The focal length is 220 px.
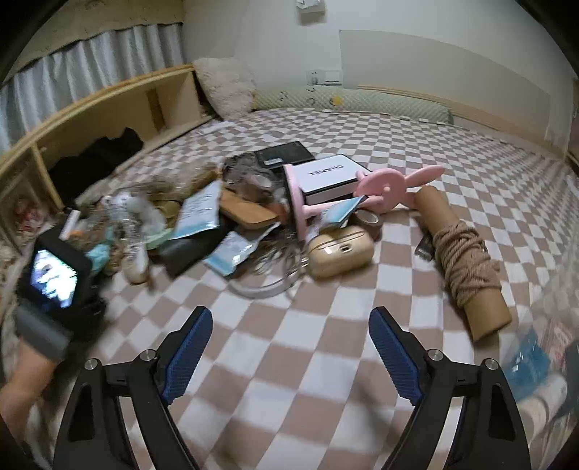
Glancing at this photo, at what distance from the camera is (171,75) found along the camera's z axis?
0.565m

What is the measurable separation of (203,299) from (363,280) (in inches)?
6.84

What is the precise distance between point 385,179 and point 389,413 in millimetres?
246

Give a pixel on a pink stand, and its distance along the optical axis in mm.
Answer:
[299, 202], 226 mm

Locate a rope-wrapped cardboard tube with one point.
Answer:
(462, 263)

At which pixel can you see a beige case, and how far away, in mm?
(339, 253), 215 mm

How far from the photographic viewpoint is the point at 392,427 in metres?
0.113

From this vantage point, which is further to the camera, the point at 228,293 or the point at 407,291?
the point at 228,293

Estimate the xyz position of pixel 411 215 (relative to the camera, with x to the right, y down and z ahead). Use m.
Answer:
(0.172, -0.048, 0.287)

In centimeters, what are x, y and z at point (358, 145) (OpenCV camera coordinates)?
(16.2, -25.1, 48.5)

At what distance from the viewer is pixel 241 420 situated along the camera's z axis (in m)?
0.132

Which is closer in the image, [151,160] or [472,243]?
[472,243]

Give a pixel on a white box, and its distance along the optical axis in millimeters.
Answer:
(329, 177), 294 millimeters

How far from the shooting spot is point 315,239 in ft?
0.760

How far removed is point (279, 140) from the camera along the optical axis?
57.1 centimetres

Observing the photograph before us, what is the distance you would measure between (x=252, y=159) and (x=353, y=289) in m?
0.251

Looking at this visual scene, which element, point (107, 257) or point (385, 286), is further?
point (107, 257)

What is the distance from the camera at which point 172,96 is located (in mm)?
733

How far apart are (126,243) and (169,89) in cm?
88.3

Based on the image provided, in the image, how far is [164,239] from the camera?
26.9 cm

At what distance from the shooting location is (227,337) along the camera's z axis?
0.191 m
